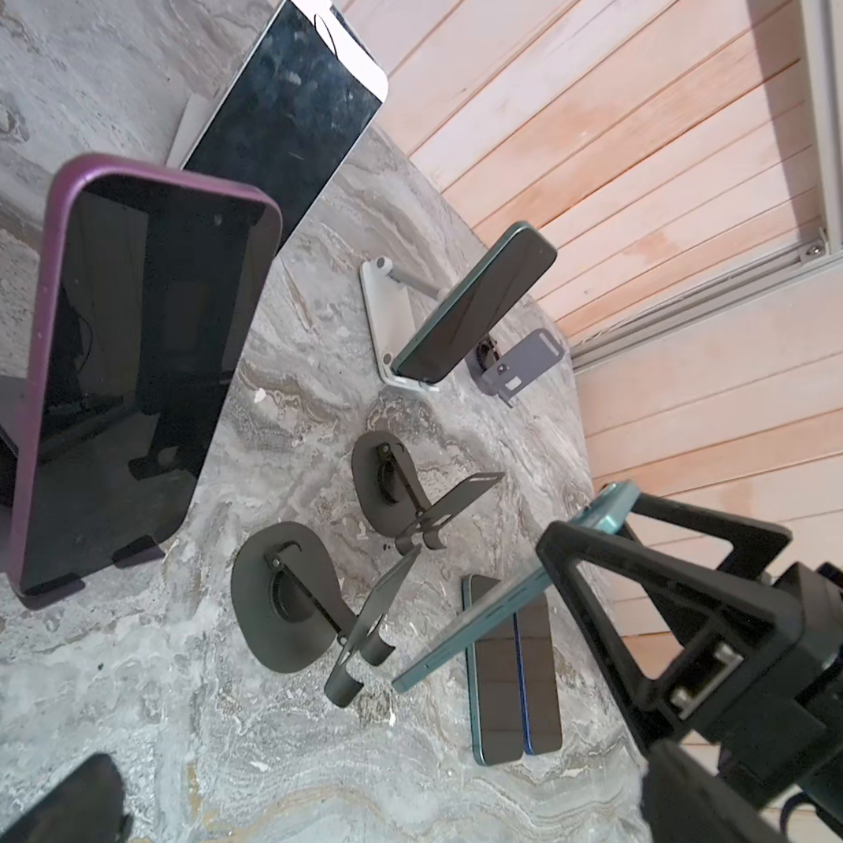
Would turning the camera left reduce the error in centring the purple phone near (131,372)?
Yes.
Suppose the gripper grabbed at its current spot and missed the purple phone near (131,372); from the camera's view, was the purple phone near (131,372) to the right or left of the miss?
Left.
